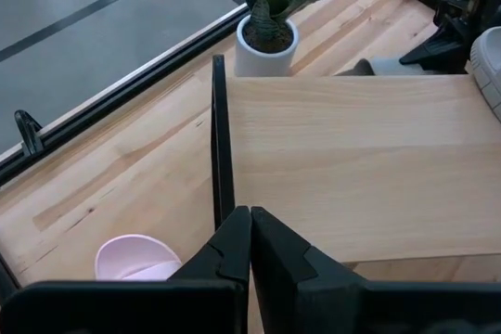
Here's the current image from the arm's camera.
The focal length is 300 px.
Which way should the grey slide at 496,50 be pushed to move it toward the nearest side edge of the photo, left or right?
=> Right
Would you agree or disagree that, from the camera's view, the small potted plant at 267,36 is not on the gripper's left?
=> Agree
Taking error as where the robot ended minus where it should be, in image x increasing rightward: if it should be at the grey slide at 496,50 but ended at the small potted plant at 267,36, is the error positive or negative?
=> Negative
